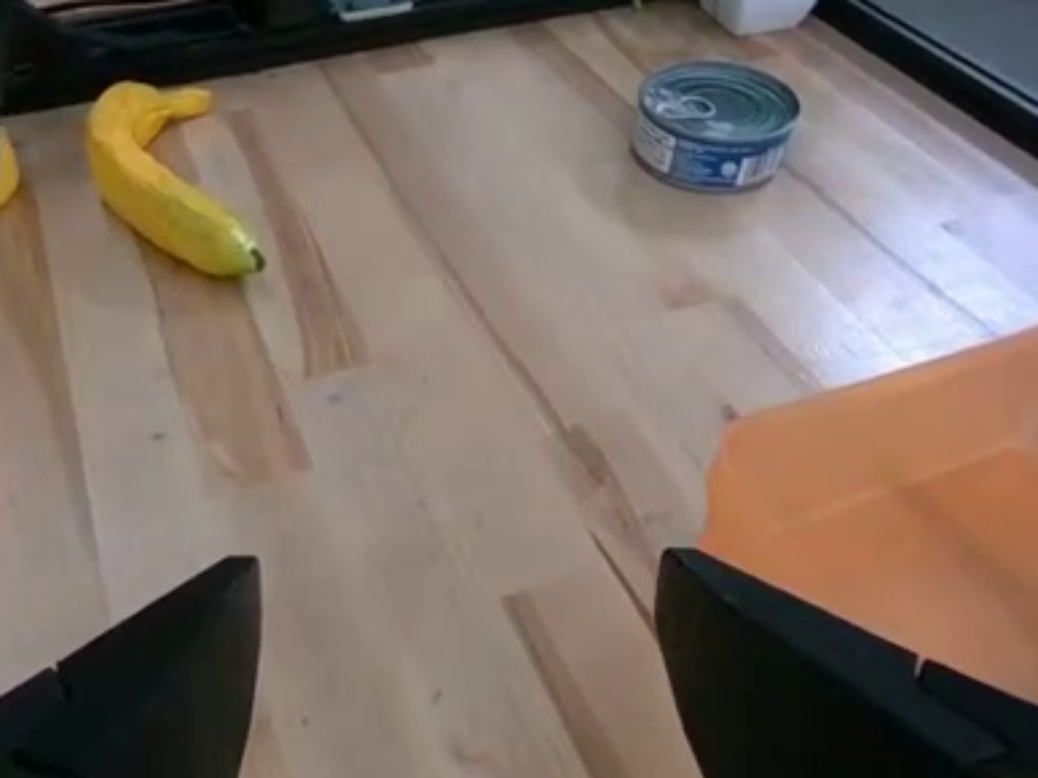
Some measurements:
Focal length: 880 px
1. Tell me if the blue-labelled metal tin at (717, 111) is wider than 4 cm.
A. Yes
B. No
A
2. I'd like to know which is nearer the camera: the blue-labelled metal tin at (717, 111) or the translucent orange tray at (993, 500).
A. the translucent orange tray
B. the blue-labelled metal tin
A
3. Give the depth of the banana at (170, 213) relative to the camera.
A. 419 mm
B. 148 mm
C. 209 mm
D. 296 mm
A
